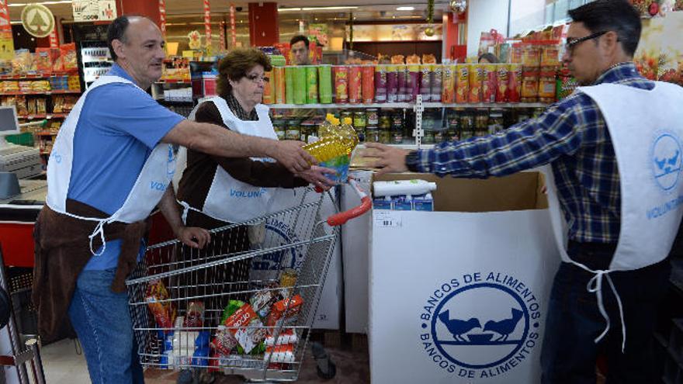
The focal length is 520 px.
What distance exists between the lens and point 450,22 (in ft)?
60.9

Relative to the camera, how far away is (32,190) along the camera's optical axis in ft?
11.2

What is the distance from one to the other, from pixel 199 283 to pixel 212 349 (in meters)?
0.58

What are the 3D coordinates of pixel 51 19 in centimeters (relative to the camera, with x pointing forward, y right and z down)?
(877, -487, -291)

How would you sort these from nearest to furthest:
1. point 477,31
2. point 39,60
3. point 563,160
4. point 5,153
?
point 563,160 → point 5,153 → point 39,60 → point 477,31

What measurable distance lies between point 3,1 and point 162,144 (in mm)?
7274

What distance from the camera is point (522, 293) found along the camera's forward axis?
2170 millimetres

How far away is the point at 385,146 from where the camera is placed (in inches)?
73.8

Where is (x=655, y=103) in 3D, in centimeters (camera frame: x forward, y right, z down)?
(160, 96, -27)

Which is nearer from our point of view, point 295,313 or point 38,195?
point 295,313

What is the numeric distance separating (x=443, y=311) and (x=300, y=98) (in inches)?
93.0

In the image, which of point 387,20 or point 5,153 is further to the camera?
point 387,20

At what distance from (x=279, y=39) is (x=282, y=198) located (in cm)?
1759

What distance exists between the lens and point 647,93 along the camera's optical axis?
5.26 feet

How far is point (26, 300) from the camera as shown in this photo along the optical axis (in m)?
3.20

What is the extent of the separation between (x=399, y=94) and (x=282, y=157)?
7.58 feet

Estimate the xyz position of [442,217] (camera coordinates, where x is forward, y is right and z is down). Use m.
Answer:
(2.10, 0.41, 0.10)

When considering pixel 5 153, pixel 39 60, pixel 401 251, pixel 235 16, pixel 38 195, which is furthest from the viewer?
pixel 235 16

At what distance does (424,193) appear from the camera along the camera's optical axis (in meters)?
2.32

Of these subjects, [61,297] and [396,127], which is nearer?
[61,297]

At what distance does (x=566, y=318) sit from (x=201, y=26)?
2097 centimetres

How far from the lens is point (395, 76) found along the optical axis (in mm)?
4012

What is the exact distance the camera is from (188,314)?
7.20 ft
